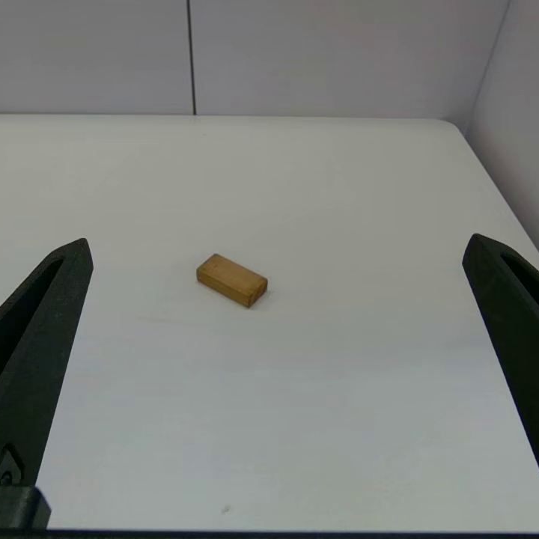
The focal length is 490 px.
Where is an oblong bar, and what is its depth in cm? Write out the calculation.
Pixel: (231, 281)
Edges: (201, 264), (262, 296)
Span in pixels = sqrt((262 - 201)**2 + (296 - 264)**2) = 69 px
Real span ~ 6.0 cm
Distance = focal length * real span / span in pixels = 490 * 6.0 / 69 = 42.6 cm
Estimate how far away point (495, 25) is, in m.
0.559
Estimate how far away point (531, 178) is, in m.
0.495
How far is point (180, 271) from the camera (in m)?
0.429
